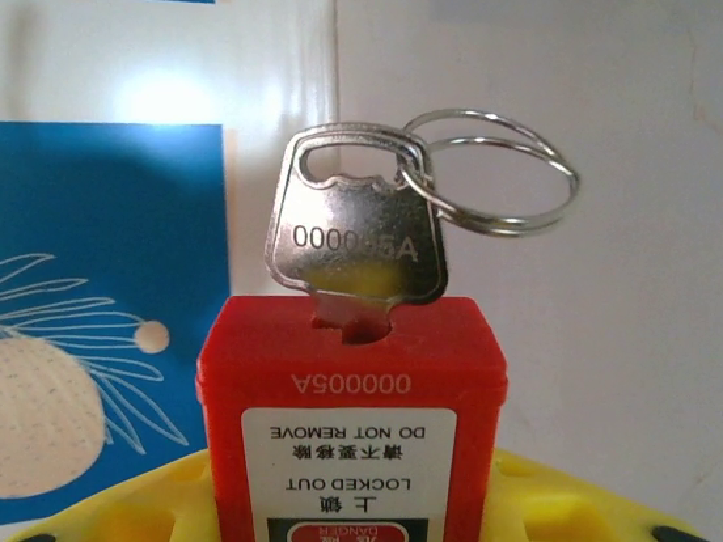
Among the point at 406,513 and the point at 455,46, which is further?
the point at 455,46

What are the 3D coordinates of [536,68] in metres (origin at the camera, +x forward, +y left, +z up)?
(0.244, -0.081, 0.094)

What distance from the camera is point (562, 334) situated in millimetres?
237

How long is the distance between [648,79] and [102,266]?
0.516m

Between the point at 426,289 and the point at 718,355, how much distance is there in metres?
0.141

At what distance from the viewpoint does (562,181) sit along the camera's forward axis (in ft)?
0.759

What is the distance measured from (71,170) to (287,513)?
1.803 feet

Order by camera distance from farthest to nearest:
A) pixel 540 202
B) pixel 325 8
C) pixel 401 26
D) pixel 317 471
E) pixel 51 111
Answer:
pixel 325 8 → pixel 51 111 → pixel 401 26 → pixel 540 202 → pixel 317 471

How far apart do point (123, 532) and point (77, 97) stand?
1.822 ft

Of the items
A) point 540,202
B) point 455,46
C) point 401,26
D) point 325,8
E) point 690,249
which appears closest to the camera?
point 690,249

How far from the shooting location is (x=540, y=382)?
0.831 feet

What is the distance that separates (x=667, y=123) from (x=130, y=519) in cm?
19.5

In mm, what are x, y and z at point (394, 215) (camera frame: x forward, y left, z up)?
(74, -5, 8)

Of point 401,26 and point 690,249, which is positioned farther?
point 401,26

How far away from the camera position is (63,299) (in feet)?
1.722

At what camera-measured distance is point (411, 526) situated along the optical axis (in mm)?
72

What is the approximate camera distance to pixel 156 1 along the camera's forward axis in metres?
0.528

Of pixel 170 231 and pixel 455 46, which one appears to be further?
pixel 170 231

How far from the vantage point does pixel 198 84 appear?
0.546 meters

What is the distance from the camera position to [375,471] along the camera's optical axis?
0.068m

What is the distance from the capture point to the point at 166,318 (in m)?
0.557

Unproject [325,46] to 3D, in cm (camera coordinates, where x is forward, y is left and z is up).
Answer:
(58.0, 4.1, 25.1)

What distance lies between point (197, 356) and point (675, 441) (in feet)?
1.605
